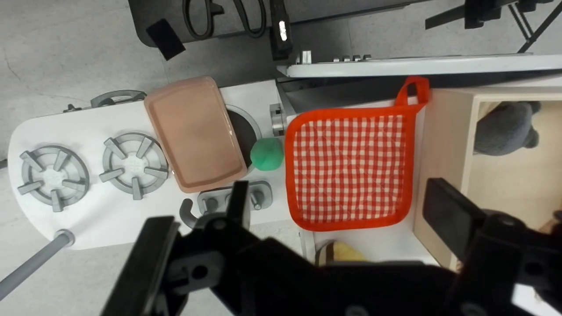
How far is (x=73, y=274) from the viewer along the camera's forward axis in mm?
1274

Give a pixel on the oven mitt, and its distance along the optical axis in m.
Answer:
[350, 168], 0.274 m

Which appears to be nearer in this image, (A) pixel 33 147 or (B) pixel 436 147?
(B) pixel 436 147

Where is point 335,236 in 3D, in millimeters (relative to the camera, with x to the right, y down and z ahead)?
(50, 72, 293)

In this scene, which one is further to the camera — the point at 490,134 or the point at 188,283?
the point at 490,134

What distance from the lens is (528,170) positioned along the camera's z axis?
0.905 feet

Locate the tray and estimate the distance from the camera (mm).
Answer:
(195, 133), 645 mm

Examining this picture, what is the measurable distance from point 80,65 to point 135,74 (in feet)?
0.578

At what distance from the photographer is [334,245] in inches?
10.89

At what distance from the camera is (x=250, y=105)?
63.6 centimetres

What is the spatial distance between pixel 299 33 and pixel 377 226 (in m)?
0.865

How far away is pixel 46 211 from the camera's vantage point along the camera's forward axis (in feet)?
2.284

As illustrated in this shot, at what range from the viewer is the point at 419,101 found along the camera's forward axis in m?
0.258

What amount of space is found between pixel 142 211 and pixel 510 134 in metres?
0.676

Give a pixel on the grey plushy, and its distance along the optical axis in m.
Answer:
(505, 130), 0.210 m

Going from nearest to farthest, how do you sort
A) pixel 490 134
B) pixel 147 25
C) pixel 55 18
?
pixel 490 134, pixel 147 25, pixel 55 18

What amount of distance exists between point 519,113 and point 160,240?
22.0 cm

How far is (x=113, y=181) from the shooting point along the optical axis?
67.0 cm

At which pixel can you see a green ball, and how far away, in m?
(267, 154), 0.606 m

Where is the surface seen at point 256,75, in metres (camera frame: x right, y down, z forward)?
(-0.077, -0.268, 1.050)

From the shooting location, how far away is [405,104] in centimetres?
25.8

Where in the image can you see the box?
(446,144)
